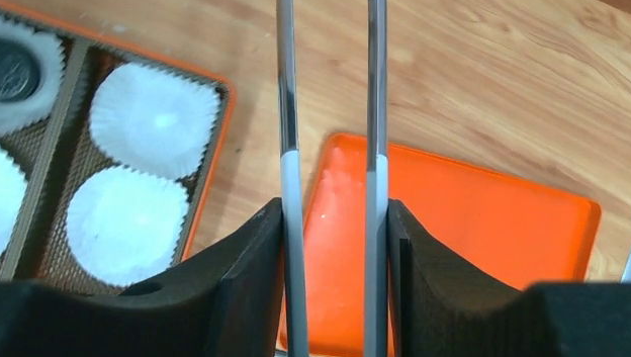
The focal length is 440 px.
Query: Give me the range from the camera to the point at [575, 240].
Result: 46.1 centimetres.
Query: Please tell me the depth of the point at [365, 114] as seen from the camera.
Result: 39.7 centimetres.
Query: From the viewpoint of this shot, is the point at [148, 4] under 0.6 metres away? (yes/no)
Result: Yes.
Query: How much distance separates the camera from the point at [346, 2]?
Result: 38.1 centimetres.
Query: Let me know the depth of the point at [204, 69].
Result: 36.5 centimetres.
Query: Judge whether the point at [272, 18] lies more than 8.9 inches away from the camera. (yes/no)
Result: Yes.
